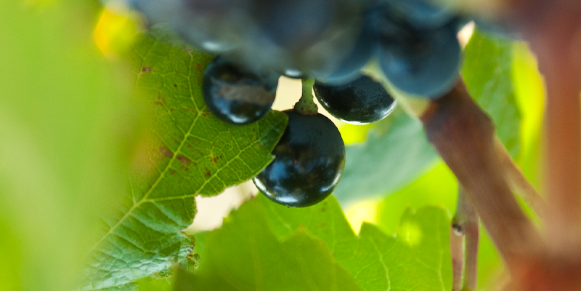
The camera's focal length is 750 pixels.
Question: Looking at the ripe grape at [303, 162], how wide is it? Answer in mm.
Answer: 13 millimetres

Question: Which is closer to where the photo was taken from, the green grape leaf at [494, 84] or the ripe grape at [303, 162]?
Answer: The ripe grape

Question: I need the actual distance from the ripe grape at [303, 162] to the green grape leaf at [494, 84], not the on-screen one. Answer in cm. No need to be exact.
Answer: 7 centimetres

